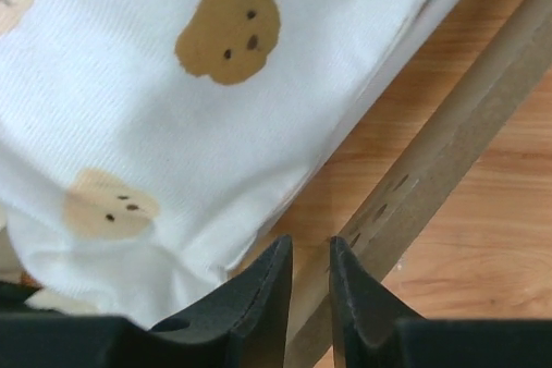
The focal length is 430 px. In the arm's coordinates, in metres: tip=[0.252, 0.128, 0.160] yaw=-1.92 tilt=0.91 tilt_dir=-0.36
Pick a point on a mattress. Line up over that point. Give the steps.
Mattress: pixel (142, 89)
Where the gripper would land: (315, 230)
Gap right in the picture ~ -0.053 m
Gap up in the picture ~ 0.051 m
Picture right, in the arm's axes = (cos(yaw), sin(yaw)) = (cos(-1.92), sin(-1.92)) = (-0.342, -0.940)
Picture up, in the arm's axes = (-sin(yaw), cos(yaw)) = (0.940, -0.342)
Move = gap right * picture right + gap up * picture up = -0.053 * (-0.342, -0.940) + 0.051 * (0.940, -0.342) = (0.066, 0.032) m
Target = tip + move = (0.252, 0.128) + (0.066, 0.032) = (0.318, 0.160) m
Distance to move = sqrt(0.066**2 + 0.032**2) = 0.073 m
Lined up to begin with (within 0.02 m)? 0.073 >= 0.02, so no
